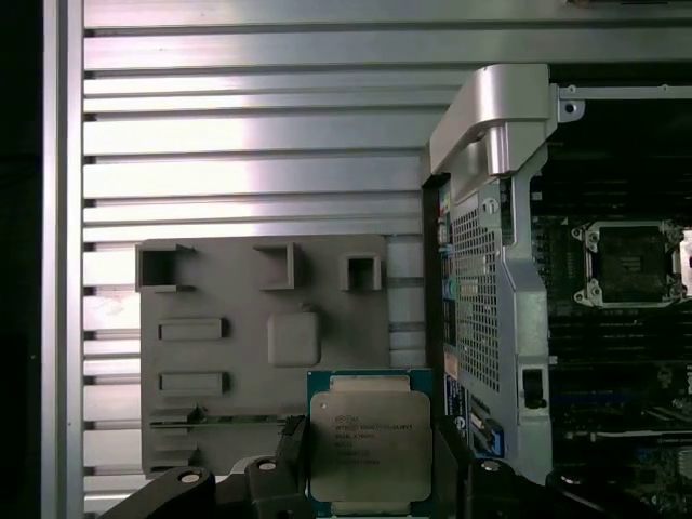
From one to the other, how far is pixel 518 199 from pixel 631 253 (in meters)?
0.205

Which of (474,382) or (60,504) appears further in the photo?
(60,504)

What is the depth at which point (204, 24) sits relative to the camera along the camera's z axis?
394mm

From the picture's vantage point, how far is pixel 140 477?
0.374 m

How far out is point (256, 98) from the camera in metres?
0.392

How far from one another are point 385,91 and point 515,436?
0.307 meters

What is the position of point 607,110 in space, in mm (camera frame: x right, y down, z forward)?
(149, -88, 241)

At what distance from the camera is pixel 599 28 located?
0.395 meters

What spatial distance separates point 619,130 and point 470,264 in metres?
0.136

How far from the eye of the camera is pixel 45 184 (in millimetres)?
386

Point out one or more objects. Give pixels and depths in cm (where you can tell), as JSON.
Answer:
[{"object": "cpu", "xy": [370, 441], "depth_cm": 15.0}, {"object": "open motherboard socket", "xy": [633, 263], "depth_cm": 36.8}, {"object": "gray fixture plate", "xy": [261, 346]}]

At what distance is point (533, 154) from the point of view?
22.6 cm

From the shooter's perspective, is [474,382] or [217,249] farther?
[217,249]

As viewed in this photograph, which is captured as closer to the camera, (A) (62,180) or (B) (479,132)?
(B) (479,132)

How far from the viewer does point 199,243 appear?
1.245ft

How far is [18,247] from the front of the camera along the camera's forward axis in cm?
122.0

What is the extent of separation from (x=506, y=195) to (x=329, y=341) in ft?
0.667

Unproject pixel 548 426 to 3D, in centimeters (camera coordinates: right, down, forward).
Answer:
(10.2, 8.1, 21.3)
